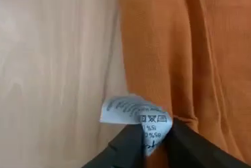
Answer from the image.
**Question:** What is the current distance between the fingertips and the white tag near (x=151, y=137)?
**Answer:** 21 millimetres

